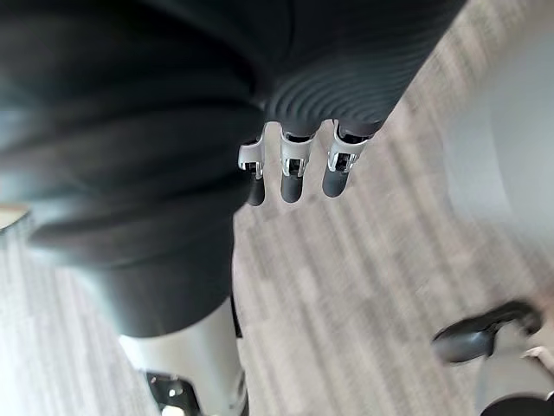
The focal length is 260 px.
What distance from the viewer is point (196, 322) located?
60mm

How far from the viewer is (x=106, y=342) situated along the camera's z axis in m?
0.947

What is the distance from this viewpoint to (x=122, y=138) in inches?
1.60

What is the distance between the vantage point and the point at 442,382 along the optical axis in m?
0.531

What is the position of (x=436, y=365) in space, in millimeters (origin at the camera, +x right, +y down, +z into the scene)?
(339, 299, 536)

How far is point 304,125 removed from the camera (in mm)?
100

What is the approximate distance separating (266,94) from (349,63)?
0.024 meters

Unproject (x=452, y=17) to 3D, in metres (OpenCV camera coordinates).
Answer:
(0.047, -0.052, 0.067)

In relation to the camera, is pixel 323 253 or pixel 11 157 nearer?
pixel 11 157

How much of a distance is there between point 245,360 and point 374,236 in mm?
474

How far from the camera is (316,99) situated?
8.0 cm

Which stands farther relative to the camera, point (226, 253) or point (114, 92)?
point (226, 253)

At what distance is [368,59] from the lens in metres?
0.067

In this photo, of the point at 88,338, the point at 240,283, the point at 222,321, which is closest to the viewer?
the point at 222,321

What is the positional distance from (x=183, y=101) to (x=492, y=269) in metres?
0.641

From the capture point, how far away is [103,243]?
47mm

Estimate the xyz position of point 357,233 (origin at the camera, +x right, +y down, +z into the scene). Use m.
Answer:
(0.197, 0.033, 0.593)

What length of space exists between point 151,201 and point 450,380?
695 millimetres

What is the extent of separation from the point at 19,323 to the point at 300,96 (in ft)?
5.680

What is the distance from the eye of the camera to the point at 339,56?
64 millimetres

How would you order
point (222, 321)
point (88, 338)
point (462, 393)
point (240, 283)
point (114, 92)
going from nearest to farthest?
point (114, 92), point (222, 321), point (462, 393), point (240, 283), point (88, 338)

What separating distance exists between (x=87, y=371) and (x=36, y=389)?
0.445 m

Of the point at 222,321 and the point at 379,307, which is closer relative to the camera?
the point at 222,321
